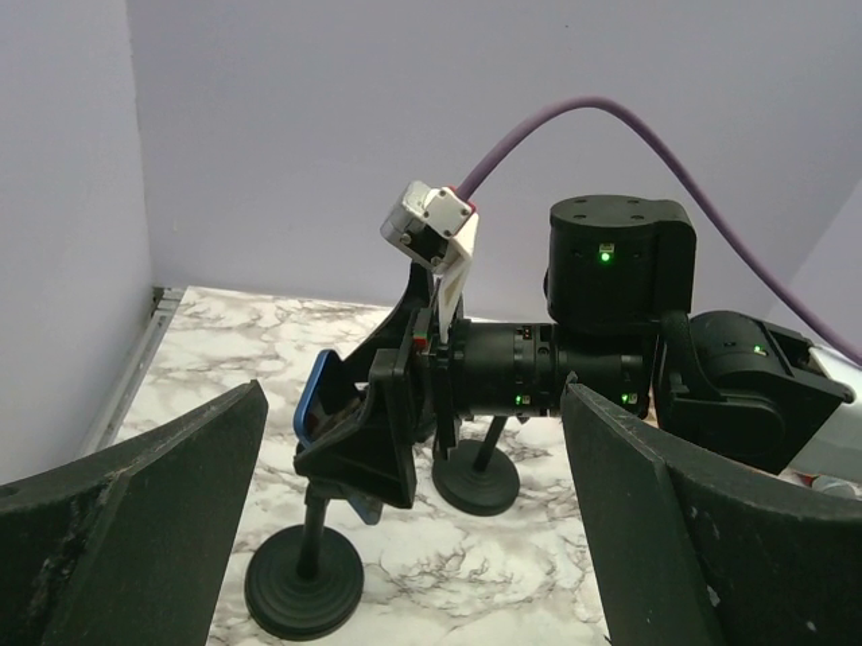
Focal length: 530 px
Lateral shift needed to align the end effector with the blue phone at (330, 397)? No need to be exact. Use a full sentence.
=> The arm's lateral step to align the jaws with the blue phone at (330, 397) is 3 inches left.
Would the gripper still be short of the blue phone at (330, 397) after advancing 2.2 inches in the direction it points? (Y/N)
=> Y
Can you tell how far the phone stand at (306, 575) is from the camera? No need to be exact. Use a full sentence.
=> The phone stand at (306, 575) appears at a camera distance of 20 inches.
sideways offset the phone stand at (306, 575) vs gripper
No need to be exact. Use a full sentence.
=> Lining my fingers up with the phone stand at (306, 575) takes a sideways move of 5 inches left.
